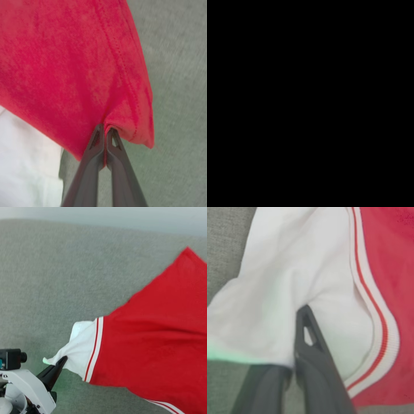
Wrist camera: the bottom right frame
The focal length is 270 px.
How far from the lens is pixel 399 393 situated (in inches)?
7.34

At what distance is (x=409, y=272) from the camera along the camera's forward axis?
0.678ft

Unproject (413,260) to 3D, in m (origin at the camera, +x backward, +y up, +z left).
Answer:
(-0.211, 0.039, -0.080)

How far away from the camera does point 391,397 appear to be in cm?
18.5

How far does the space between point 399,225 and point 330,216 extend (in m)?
0.080

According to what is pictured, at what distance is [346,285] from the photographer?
0.154 meters

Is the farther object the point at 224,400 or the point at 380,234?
the point at 380,234

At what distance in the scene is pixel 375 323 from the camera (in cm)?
14.8

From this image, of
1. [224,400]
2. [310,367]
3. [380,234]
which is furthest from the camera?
[380,234]

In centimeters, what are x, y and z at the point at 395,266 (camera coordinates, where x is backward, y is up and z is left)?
(-19.7, 3.2, -6.1)

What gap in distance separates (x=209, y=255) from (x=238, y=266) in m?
0.016

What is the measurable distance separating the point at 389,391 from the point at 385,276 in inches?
2.92

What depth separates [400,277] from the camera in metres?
0.199

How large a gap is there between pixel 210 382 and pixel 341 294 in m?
0.078

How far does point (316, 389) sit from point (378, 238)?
0.485 feet

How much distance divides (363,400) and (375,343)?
45 mm

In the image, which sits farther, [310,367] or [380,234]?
[380,234]

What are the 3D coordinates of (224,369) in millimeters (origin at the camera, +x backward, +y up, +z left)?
(-131, -27, 41)

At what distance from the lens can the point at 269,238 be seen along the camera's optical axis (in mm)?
144

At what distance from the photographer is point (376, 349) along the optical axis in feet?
0.476

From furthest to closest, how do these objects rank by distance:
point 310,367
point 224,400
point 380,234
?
1. point 380,234
2. point 224,400
3. point 310,367

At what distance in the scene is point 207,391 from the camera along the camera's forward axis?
126mm
